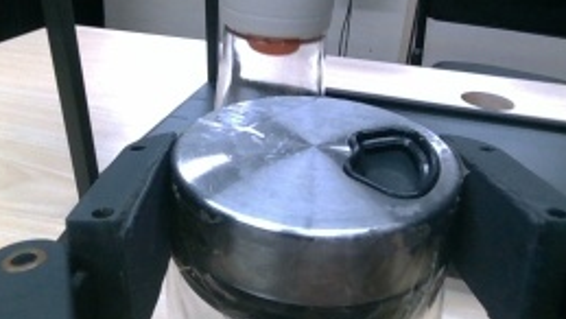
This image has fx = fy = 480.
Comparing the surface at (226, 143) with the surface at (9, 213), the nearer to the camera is the surface at (226, 143).
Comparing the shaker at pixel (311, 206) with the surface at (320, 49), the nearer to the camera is the shaker at pixel (311, 206).
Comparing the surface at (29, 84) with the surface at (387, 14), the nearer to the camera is the surface at (29, 84).
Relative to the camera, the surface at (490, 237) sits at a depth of 8.2 cm.
